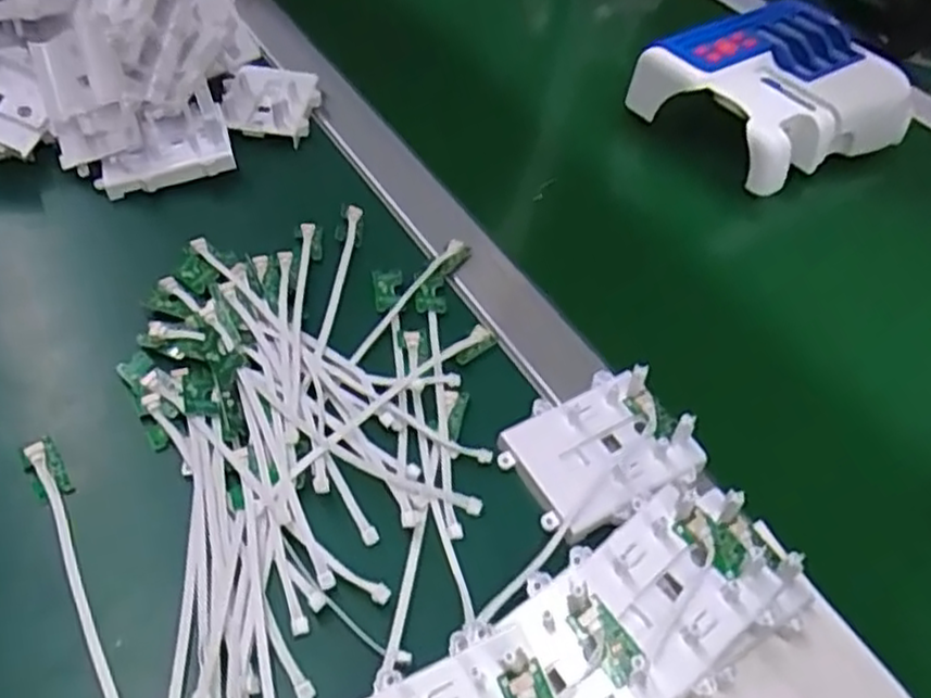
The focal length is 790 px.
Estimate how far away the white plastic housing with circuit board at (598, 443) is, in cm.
37.5
